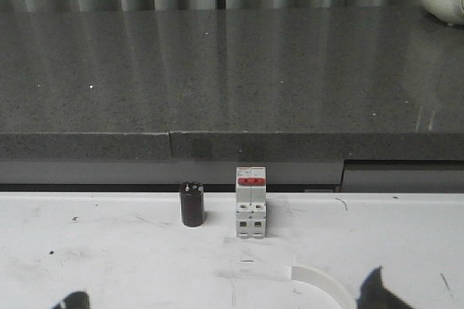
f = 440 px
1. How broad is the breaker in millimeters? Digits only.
35
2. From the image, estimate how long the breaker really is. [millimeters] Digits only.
84
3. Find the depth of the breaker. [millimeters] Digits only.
510
